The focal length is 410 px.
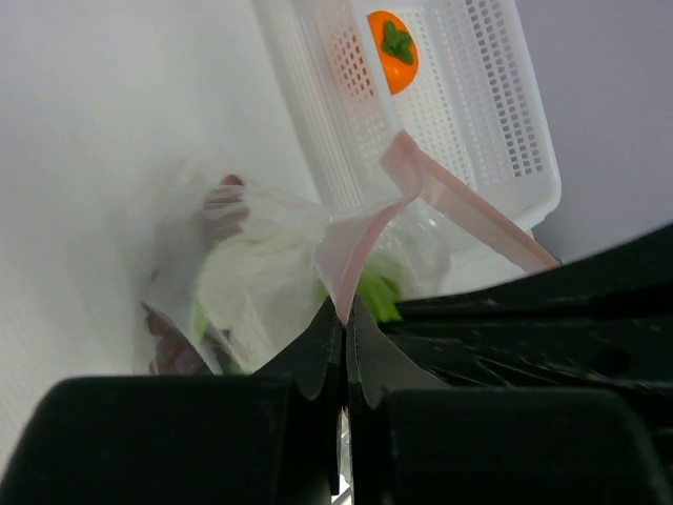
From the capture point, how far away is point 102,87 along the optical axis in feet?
1.087

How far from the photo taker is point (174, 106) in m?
0.363

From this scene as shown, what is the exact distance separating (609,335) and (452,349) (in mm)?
46

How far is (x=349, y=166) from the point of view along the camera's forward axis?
0.471m

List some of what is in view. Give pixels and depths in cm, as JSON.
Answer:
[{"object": "white perforated basket", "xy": [472, 116], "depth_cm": 57.2}]

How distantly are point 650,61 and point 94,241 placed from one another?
0.657 metres

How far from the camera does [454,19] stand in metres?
0.543

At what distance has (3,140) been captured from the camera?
293 millimetres

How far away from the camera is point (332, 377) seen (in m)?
0.082

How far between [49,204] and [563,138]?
0.657 m

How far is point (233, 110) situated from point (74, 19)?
0.457 ft

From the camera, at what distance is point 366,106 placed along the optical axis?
41.2 cm

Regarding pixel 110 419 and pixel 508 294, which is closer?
pixel 110 419

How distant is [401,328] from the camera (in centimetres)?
14.8

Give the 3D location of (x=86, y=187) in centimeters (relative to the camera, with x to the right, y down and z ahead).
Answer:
(-20.1, -5.1, 32.1)

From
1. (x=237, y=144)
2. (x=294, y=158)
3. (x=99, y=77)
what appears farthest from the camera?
(x=294, y=158)

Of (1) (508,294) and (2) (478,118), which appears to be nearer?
(1) (508,294)

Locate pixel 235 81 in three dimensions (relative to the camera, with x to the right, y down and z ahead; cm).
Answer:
(-10.4, -16.7, 39.7)
